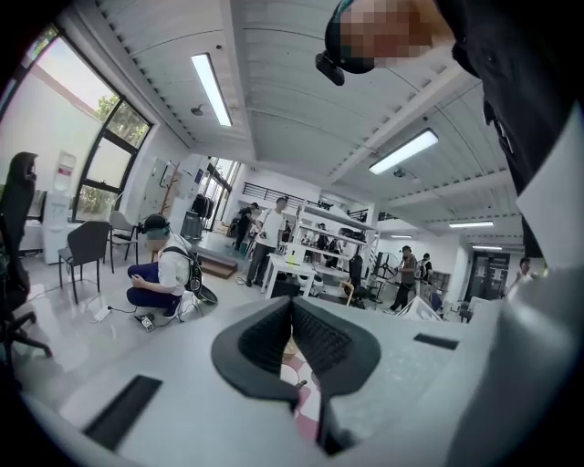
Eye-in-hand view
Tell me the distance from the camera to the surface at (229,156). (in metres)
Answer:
about 2.84 metres
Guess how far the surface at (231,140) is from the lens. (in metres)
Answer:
about 2.54 metres
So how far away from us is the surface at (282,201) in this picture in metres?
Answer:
about 2.35 metres
